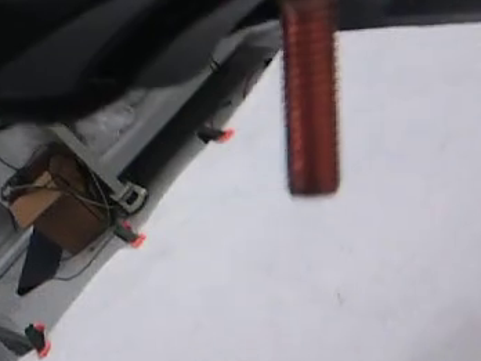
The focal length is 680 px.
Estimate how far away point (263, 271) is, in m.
0.570
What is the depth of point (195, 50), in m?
0.152
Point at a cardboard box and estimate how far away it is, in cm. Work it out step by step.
Pixel: (54, 206)
Opposite edges: (28, 168), (90, 242)
Size in pixels = √((90 − 28)² + (242 − 168)²) = 97 px
Actual size ≈ 37.0 cm
Depth = focal length × actual size ÷ size in pixels = 680 × 37.0 ÷ 97 = 259.4 cm
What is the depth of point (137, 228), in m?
0.758
